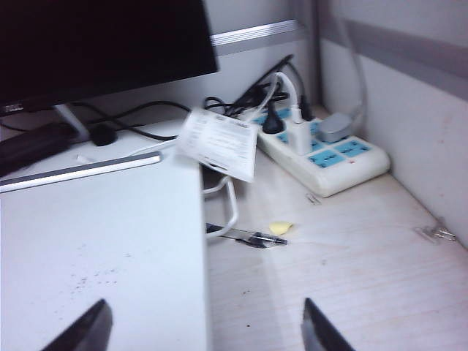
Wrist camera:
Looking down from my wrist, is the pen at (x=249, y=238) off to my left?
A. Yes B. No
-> B. No
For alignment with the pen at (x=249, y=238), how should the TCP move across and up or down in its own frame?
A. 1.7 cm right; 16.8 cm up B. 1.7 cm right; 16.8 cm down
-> B. 1.7 cm right; 16.8 cm down
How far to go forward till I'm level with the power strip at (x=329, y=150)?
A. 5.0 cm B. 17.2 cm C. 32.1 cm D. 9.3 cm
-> C. 32.1 cm
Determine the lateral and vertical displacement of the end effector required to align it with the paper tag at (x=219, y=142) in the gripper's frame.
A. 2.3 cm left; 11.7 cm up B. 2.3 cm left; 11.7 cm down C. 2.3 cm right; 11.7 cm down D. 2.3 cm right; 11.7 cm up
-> B. 2.3 cm left; 11.7 cm down
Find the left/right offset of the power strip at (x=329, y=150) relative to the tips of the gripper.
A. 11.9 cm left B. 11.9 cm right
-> B. 11.9 cm right
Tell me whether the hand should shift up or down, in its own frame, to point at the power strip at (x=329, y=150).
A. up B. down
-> B. down
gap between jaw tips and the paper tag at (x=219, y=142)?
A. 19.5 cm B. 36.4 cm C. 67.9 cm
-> B. 36.4 cm
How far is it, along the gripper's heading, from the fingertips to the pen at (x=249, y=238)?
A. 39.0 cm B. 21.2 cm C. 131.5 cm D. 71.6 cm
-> B. 21.2 cm
